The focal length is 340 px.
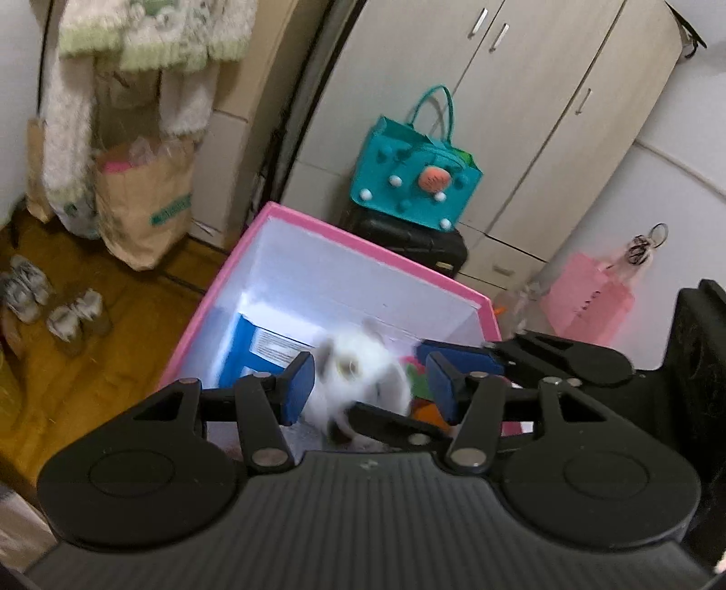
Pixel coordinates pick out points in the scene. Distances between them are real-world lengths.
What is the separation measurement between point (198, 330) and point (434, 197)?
747mm

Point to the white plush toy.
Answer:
(358,386)

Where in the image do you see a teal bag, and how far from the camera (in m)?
[413, 186], 0.797 m

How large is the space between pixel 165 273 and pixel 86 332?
350 millimetres

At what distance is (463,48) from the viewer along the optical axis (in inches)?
28.49

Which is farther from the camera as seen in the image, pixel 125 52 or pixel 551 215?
pixel 551 215

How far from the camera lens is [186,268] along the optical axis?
3.580 ft

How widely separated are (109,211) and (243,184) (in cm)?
51.5

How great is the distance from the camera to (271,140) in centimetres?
111.1

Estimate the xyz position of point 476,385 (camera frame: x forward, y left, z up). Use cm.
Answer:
(10.6, -3.6, -3.5)

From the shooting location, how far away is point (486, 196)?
1028 mm

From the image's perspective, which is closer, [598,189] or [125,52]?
[125,52]

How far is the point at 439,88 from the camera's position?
771 millimetres

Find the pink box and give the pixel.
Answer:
(290,215)

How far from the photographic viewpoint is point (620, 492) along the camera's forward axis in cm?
4.0

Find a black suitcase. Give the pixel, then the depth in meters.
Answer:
[408, 240], 0.858 meters

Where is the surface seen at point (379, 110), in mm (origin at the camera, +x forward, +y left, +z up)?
(842, -31, 461)

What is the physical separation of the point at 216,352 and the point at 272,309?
8.6 cm

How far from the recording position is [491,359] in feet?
0.599

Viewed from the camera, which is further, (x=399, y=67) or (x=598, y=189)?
(x=598, y=189)

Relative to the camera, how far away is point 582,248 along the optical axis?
42.33 inches
